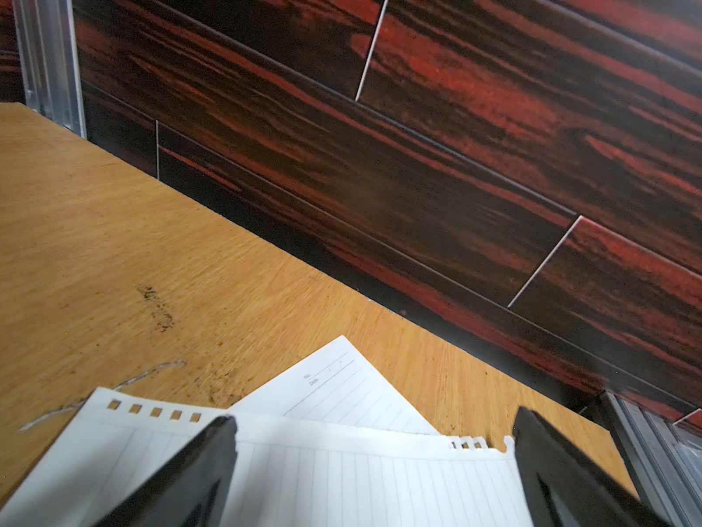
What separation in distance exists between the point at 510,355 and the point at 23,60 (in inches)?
25.78

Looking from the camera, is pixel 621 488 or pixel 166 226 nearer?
pixel 621 488

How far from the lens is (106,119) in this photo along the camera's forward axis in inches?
15.85

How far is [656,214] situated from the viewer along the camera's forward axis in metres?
0.239

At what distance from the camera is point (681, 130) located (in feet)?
0.697

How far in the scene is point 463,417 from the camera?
0.229 m

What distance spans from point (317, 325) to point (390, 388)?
7.4 cm

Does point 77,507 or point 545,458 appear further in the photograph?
point 77,507

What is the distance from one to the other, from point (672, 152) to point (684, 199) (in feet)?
0.130

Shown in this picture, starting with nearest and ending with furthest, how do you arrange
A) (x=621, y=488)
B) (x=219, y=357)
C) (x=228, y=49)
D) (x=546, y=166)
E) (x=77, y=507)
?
(x=621, y=488)
(x=77, y=507)
(x=219, y=357)
(x=546, y=166)
(x=228, y=49)

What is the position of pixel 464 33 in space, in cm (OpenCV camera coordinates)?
(9.4, -17.5, 23.5)

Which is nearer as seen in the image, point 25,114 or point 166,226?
point 166,226

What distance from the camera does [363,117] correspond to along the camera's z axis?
0.946ft

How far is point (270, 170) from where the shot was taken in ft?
1.142

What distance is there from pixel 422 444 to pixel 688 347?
0.989 ft

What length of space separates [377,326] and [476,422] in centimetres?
10.6

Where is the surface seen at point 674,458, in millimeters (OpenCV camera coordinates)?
(306, 172, 263)

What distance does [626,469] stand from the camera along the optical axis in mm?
252

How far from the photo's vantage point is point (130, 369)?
167 mm

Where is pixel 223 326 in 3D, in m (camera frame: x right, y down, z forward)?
(-0.088, 0.041, 0.212)

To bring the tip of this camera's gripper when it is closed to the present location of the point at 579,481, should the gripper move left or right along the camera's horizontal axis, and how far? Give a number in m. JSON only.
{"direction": "right", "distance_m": 0.047}

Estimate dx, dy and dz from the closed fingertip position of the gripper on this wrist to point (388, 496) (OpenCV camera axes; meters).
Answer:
(0.015, 0.070, 0.068)

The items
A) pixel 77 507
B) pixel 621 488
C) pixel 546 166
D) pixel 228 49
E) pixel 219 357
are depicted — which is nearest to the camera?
pixel 621 488

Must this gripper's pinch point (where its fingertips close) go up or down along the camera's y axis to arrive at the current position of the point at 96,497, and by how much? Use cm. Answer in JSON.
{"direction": "down", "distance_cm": 3.7}

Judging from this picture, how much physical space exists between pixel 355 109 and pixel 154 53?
0.794 feet

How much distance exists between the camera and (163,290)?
0.708ft

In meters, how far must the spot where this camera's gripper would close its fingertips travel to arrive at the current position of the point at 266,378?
0.115
